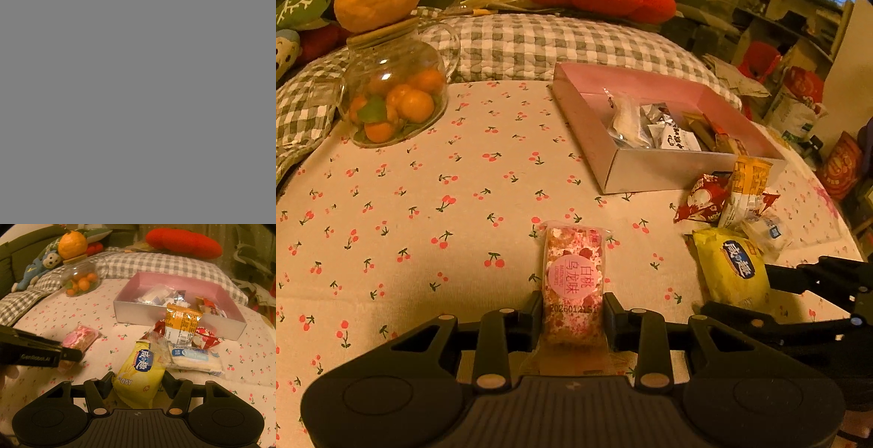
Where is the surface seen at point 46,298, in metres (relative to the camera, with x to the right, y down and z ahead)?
(-0.321, -0.155, 0.350)

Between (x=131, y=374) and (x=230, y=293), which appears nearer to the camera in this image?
(x=131, y=374)

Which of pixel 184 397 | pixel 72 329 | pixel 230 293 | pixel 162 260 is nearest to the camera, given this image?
pixel 184 397

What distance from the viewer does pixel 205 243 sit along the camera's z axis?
355 millimetres

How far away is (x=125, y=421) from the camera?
51 millimetres

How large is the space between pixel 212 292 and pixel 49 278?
2.066 feet

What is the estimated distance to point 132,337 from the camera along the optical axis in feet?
0.741

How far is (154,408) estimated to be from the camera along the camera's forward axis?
140 millimetres

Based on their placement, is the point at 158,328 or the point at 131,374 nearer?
the point at 131,374

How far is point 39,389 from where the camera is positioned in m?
0.154

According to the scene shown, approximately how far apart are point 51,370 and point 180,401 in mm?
207

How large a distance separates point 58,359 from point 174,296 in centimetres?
27.8

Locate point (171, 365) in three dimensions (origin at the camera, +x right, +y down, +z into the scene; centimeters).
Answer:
(3.9, 2.7, 14.6)

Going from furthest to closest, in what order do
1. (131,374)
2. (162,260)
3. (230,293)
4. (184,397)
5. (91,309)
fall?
(162,260) > (230,293) > (91,309) > (131,374) > (184,397)

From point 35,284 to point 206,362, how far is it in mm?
754

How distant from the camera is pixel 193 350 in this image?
15.2 cm

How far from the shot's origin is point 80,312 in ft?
0.971

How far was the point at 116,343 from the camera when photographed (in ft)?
0.715

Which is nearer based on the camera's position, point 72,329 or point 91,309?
point 72,329

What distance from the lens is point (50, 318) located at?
0.293m

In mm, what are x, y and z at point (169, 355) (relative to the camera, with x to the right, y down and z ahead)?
(37, 14, 150)

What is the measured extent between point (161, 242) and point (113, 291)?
0.327 meters

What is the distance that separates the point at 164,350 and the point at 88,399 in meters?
0.108
